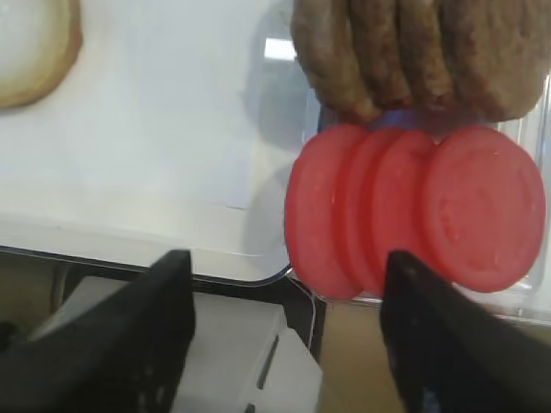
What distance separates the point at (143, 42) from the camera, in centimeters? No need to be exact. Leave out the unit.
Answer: 26
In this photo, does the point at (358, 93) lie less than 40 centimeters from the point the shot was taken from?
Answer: Yes
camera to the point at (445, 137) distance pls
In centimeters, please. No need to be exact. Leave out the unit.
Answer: 23
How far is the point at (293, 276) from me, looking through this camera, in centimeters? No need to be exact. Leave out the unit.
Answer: 26
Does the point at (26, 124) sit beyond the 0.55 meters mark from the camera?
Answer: No
